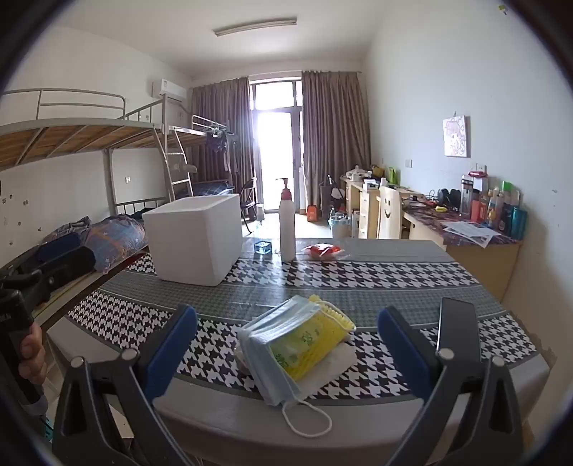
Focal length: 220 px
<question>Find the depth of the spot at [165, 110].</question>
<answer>1.68 m.</answer>
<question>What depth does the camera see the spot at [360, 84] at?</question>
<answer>3.09 m.</answer>
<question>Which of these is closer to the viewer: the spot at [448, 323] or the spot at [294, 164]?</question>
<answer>The spot at [448, 323].</answer>
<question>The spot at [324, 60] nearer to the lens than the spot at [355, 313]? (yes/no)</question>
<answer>No.</answer>
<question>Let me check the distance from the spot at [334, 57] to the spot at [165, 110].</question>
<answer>3.23 m.</answer>
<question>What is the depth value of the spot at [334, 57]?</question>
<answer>2.91 m.</answer>
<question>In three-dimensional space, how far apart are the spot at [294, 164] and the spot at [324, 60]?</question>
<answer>2.21 m.</answer>
